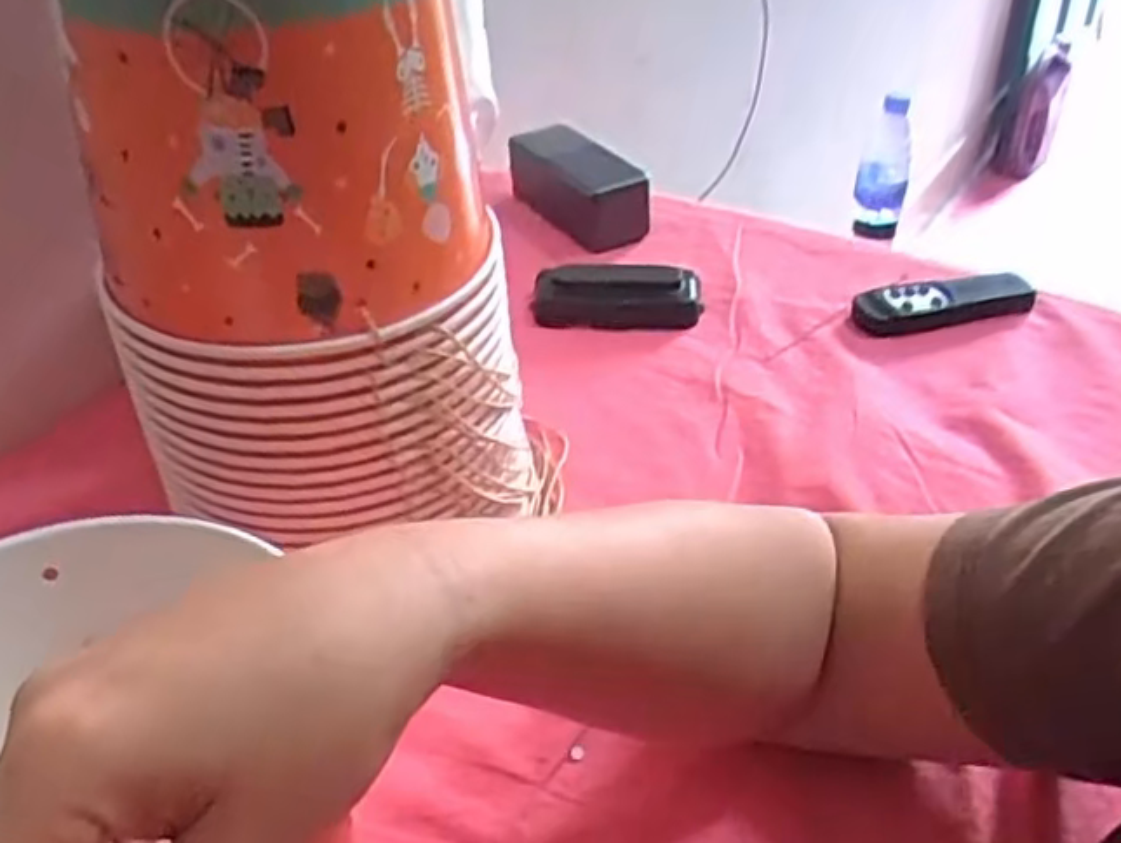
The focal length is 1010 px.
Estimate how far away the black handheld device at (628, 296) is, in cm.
65.7
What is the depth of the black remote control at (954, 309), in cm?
64.2
